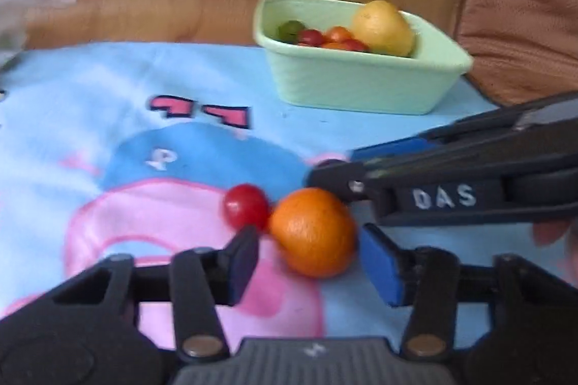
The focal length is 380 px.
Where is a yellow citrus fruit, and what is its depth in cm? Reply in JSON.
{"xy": [379, 25], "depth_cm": 34.5}
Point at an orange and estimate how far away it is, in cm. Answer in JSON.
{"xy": [311, 225], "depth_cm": 14.4}
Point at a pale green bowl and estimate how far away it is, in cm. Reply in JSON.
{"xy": [309, 75], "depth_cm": 26.5}
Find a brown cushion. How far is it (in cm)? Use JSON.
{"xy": [535, 25], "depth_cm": 42.4}
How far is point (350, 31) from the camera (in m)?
0.369
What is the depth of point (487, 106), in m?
0.337
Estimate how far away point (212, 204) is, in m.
0.197
